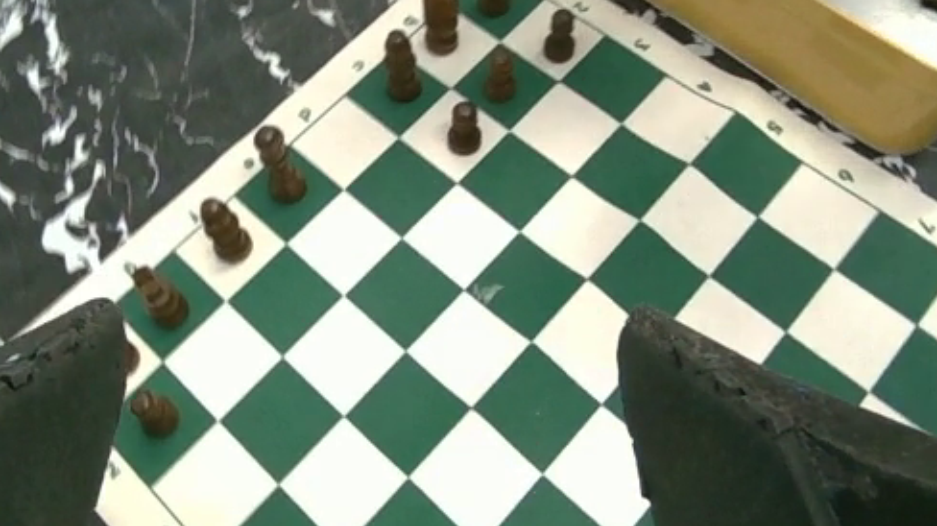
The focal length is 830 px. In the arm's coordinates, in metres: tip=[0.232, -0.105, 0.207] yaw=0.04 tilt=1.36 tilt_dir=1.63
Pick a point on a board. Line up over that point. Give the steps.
Board: at (383, 521)
Where the gripper would land: (415, 499)
Offset right in the picture ≈ -0.012 m
Offset up in the picture ≈ -0.009 m
Picture right, in the arm's axes = (cos(yaw), sin(yaw)) = (cos(0.04), sin(0.04)) = (0.999, 0.040)
Picture up, in the arm's axes = (-sin(yaw), cos(yaw)) = (-0.040, 0.999)
Move = offset right * picture right + offset up * picture up = -0.012 * (0.999, 0.040) + (-0.009) * (-0.040, 0.999) = (-0.012, -0.009) m
Goal = tip + move = (0.232, -0.105) + (-0.012, -0.009) = (0.220, -0.114) m
Length of the move = sqrt((-0.012)^2 + (-0.009)^2) = 0.015 m
Already lined up (within 0.02 m)? 0.015 < 0.02, so yes
